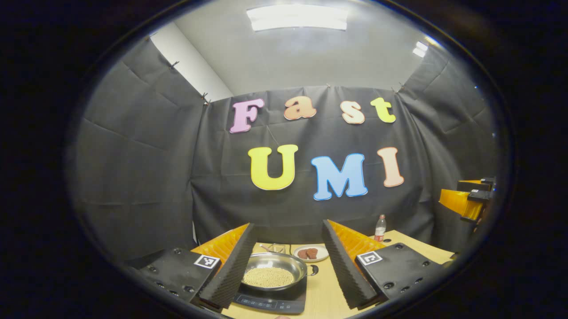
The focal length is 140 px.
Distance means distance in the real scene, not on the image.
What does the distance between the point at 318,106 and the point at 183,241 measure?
1585 millimetres

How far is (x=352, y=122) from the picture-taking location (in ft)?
3.164

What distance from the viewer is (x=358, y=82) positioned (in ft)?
6.798

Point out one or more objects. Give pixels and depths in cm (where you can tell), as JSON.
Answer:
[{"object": "plate", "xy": [312, 254], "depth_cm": 61.9}, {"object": "induction cooktop", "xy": [272, 299]}, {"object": "pot", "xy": [274, 271]}]

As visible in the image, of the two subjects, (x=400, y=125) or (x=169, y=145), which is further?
(x=400, y=125)

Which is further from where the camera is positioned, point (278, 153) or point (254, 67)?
point (254, 67)

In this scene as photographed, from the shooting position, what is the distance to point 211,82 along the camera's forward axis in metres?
1.914

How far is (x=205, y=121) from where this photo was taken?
1.166 m

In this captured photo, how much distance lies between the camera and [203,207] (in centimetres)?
93.4

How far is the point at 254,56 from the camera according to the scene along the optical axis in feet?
5.779

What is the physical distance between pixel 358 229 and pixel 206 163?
49.09 inches

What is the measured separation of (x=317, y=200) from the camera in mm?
852

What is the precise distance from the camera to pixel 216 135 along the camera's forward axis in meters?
1.107

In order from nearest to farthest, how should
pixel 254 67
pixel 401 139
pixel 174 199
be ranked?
pixel 174 199, pixel 401 139, pixel 254 67

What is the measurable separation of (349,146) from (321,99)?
0.530 metres

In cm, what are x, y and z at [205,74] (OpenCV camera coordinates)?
(-133.6, -171.3, 170.3)

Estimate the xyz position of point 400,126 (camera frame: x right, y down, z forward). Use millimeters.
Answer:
(1008, -353, 874)

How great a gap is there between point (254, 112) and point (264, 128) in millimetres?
222
